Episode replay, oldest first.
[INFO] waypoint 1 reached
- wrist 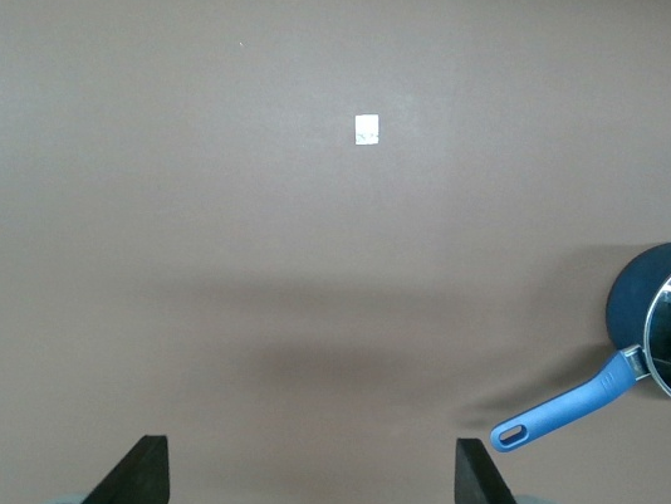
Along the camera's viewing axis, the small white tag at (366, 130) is 52.8cm out.
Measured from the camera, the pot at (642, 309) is 48.0cm away.
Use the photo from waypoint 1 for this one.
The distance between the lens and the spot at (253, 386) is 56.6cm.
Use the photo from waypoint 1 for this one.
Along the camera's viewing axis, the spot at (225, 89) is 52.5cm out.
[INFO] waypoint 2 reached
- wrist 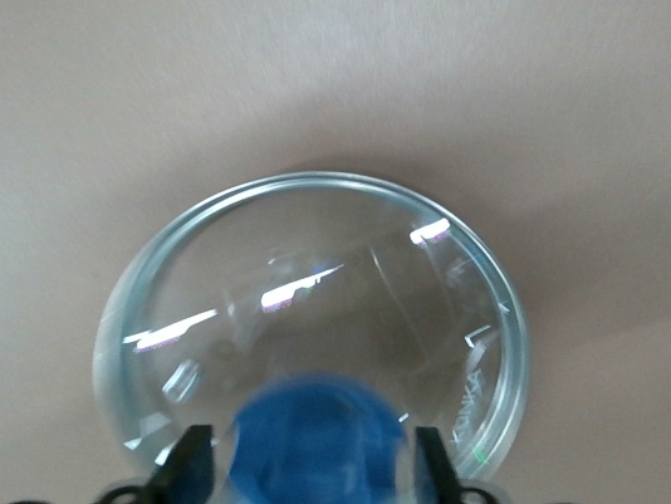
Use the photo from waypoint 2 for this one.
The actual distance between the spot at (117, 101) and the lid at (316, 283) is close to 10.2cm.
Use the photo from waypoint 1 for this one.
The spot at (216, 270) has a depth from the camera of 55.0cm.
